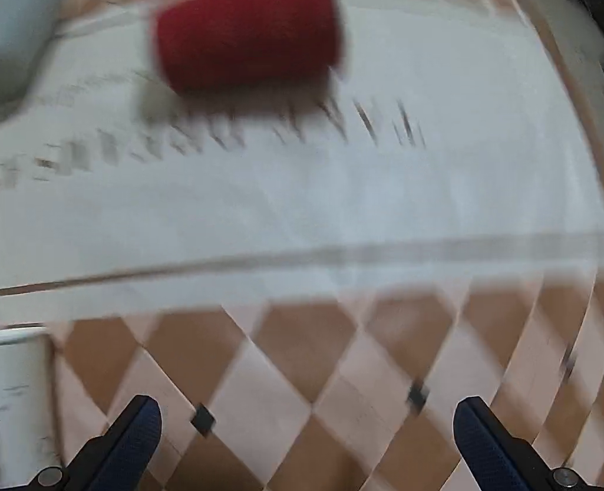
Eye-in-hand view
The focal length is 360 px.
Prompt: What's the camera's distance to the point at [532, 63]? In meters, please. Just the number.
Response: 0.265

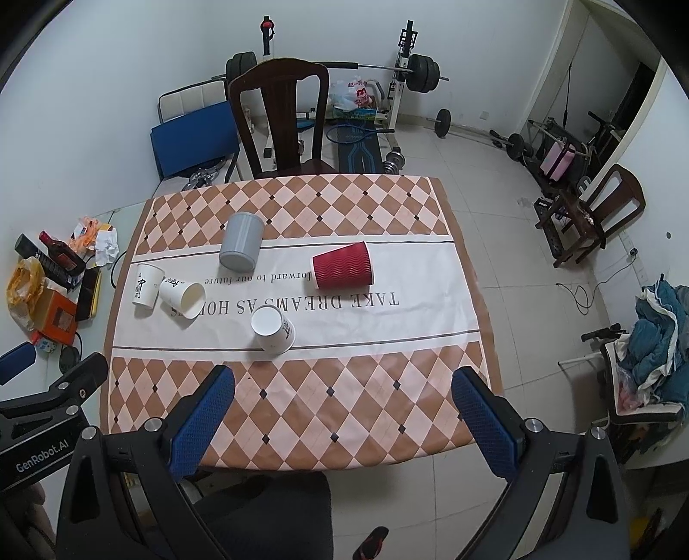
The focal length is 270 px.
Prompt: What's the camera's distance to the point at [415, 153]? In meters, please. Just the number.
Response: 2.010

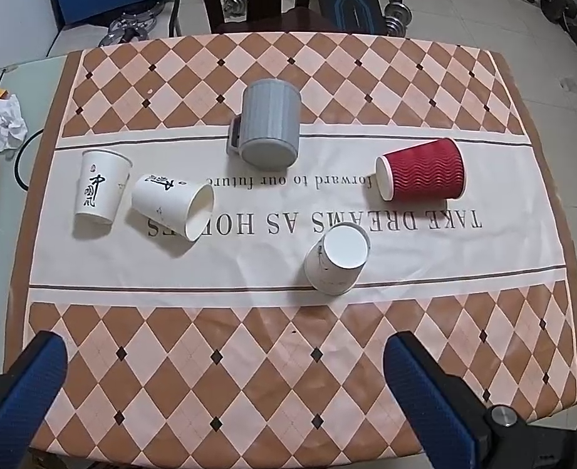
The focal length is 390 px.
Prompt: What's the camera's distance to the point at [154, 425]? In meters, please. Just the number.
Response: 0.422

